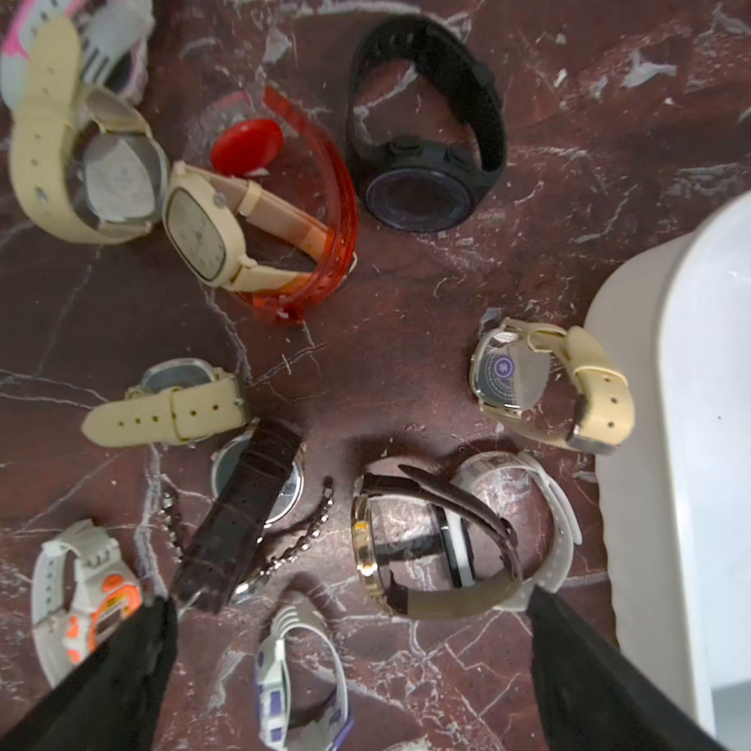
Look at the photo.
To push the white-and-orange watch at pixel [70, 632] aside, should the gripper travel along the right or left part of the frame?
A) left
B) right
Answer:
A
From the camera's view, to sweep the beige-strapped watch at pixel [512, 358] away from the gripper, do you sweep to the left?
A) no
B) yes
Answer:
A
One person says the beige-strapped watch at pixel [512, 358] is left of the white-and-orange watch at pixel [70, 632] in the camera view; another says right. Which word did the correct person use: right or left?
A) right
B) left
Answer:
A
